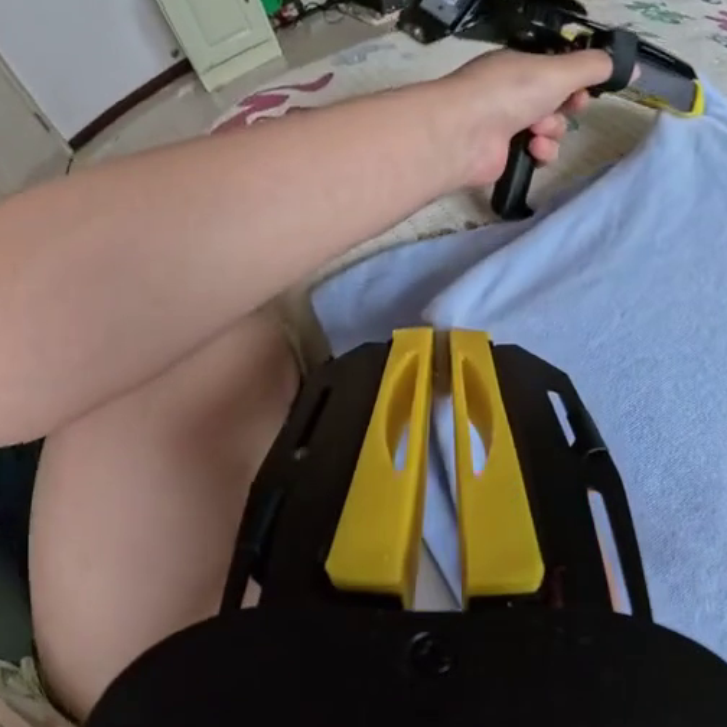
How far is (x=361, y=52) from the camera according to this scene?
376 millimetres

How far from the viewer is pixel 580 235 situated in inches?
7.45

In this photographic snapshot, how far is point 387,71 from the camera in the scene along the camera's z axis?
1.136 ft

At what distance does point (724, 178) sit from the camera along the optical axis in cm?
17.1

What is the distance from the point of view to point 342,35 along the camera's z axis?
67.50 inches

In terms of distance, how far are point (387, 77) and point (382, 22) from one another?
1980 mm

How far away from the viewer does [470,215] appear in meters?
0.230

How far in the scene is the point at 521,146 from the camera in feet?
0.680

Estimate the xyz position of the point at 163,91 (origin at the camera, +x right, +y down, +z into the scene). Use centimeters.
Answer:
(-125.7, -156.4, 198.3)

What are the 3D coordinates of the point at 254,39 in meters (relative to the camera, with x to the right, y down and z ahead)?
(-0.605, -1.561, 1.615)

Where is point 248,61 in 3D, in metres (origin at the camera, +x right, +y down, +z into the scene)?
(-0.637, -1.485, 1.695)

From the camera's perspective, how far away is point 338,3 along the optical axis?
6.190 ft

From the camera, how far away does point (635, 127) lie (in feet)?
0.759
